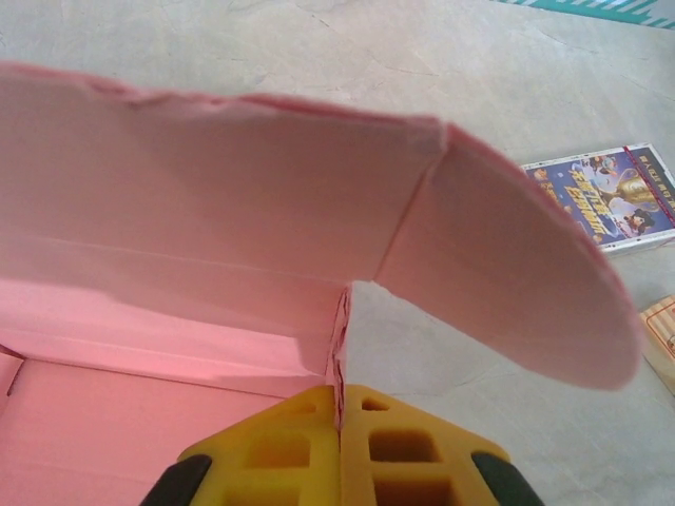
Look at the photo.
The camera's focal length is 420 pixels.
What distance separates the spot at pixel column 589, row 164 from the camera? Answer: about 236 mm
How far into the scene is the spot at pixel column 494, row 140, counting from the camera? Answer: about 263 mm
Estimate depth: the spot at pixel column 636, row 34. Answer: about 313 mm
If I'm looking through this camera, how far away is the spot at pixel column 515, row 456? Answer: about 189 mm
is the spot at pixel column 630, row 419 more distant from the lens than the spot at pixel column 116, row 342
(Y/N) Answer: Y
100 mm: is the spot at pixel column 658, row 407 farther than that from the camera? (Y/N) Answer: Y
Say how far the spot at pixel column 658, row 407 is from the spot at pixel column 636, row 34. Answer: about 276 mm
